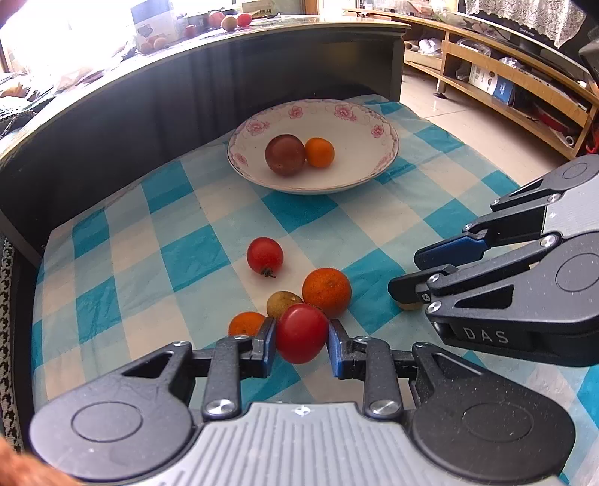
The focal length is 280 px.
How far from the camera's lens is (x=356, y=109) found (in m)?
0.305

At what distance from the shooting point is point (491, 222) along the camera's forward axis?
0.131 metres

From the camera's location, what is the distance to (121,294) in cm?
21.6

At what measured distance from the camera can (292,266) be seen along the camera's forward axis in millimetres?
226

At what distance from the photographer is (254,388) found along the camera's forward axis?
0.170 m

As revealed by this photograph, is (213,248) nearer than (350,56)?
Yes

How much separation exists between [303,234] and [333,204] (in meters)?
0.044

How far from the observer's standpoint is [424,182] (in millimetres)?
268

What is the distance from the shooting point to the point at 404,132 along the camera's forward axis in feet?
1.059

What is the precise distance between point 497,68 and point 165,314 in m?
1.279

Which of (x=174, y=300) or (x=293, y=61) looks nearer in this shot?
(x=174, y=300)

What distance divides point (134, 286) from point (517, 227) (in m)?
0.291

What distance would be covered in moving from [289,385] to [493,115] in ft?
4.767

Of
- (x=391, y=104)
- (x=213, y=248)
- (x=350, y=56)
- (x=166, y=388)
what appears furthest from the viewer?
(x=391, y=104)

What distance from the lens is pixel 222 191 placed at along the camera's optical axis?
0.283m

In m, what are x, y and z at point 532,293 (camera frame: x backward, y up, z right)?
(-0.064, -0.011, 0.072)

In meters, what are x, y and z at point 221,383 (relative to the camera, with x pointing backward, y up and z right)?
(-0.071, -0.035, -0.023)

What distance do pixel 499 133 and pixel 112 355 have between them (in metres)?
1.362

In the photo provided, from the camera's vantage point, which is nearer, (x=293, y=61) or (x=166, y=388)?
(x=166, y=388)

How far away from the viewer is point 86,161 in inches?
9.33

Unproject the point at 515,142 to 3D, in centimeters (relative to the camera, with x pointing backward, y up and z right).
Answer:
(-83.3, 48.9, 90.0)

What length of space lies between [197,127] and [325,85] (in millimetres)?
184

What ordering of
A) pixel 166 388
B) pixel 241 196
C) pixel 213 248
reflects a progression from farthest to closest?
pixel 241 196 > pixel 213 248 > pixel 166 388
